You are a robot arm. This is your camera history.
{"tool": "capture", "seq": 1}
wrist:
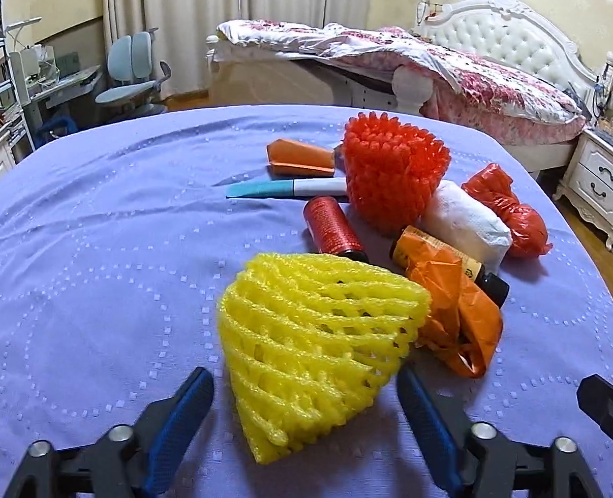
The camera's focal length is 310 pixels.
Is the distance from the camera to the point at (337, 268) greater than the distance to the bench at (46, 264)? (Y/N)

N.

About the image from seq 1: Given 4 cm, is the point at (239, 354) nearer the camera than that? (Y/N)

N.

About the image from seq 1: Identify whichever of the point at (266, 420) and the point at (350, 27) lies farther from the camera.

The point at (350, 27).

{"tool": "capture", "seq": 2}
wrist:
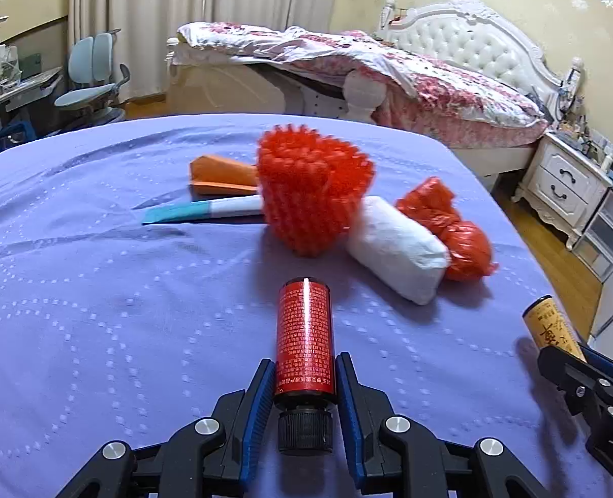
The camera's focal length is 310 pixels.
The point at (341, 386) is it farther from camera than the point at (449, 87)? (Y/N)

N.

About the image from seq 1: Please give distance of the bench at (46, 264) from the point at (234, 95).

173.8 cm.

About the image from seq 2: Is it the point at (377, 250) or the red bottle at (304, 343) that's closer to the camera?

The red bottle at (304, 343).

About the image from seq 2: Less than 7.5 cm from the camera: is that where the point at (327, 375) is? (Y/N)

N.

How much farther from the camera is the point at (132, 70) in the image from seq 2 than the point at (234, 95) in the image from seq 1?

39.1 cm.

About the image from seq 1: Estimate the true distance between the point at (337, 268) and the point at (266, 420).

5.5 cm.

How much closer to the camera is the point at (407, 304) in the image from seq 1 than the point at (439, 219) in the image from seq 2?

9.5 cm.

